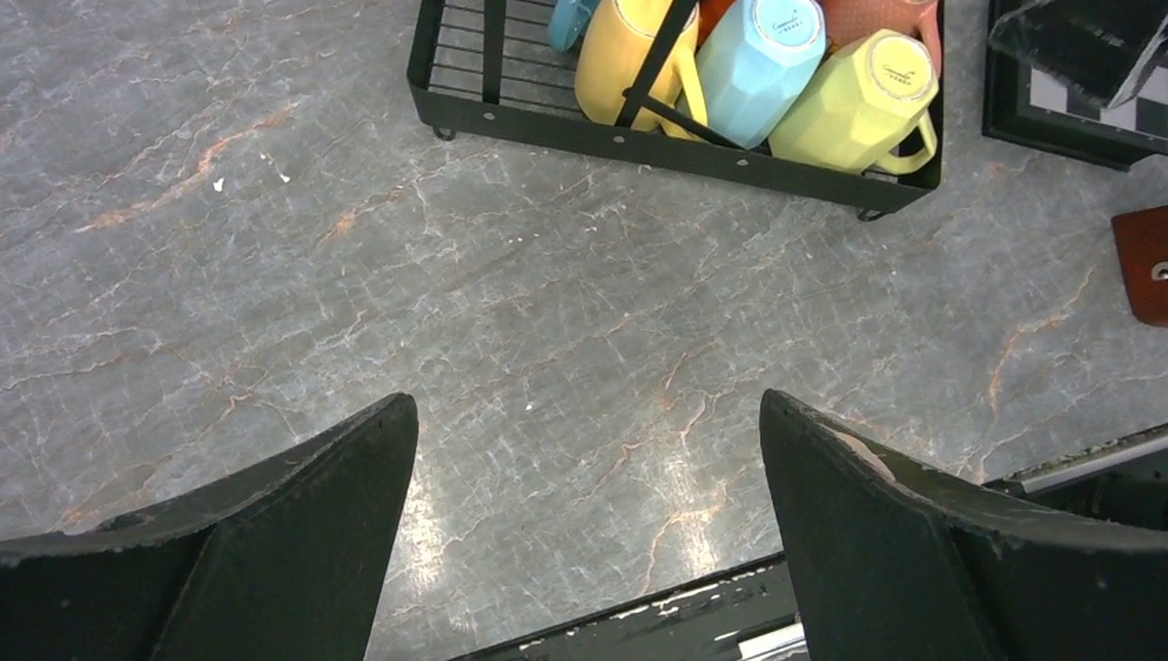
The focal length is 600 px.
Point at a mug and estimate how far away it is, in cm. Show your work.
Location: (861, 106)
Opposite edges: (851, 172), (856, 42)
Size in pixels = √((856 - 851)² + (172 - 42)²) = 130 px
Actual size ≈ 9.1 cm
Depth = focal length × actual size / size in pixels = 600 × 9.1 / 130 = 42.0 cm
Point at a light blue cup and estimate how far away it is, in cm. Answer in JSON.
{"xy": [760, 55], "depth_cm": 38.0}
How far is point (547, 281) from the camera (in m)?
0.472
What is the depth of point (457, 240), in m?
0.467
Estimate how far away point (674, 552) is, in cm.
45.6
